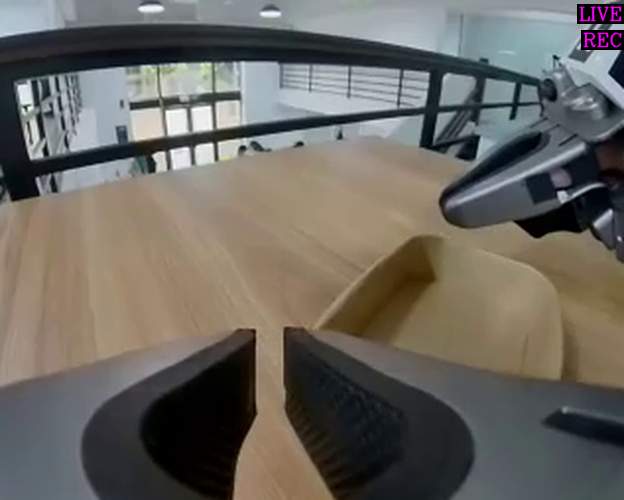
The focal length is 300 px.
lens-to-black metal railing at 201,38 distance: 18 inches
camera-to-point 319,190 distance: 18 inches
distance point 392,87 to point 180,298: 272 inches
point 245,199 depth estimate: 16 inches
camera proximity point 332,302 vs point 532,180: point 532,180
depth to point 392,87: 230 inches
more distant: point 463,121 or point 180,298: point 463,121
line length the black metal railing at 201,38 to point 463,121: 196 inches
